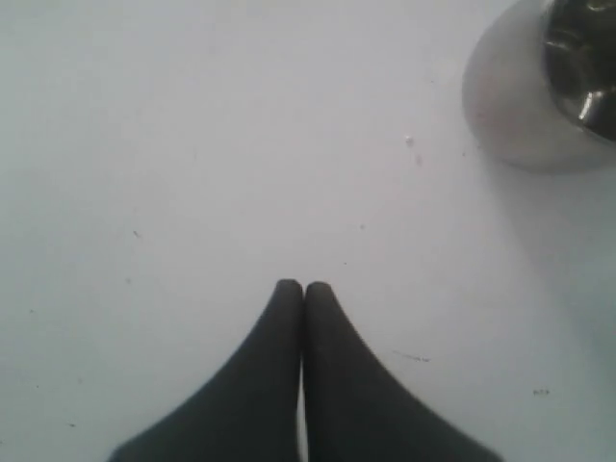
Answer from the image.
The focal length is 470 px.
What distance separates point (183, 119) from the camera? In centimetres, please.
About 21.9 centimeters.
What distance separates point (295, 213) from the camera? In centimetres, please.
About 21.8 centimeters.
What distance separates point (325, 38) from the camera? In centimetres, please.
About 21.9 centimeters.
What distance separates point (484, 370) from the camera? In centimetres, please.
About 21.7 centimeters.
What distance separates point (94, 425) from the camera? In centimetres, please.
About 21.3 centimeters.
What distance separates point (160, 163) from the camera? In centimetres, please.
About 21.8 centimeters.
Work out how far point (176, 385) is from the camera's viewpoint. In centimetres, please.
About 21.4 centimeters.
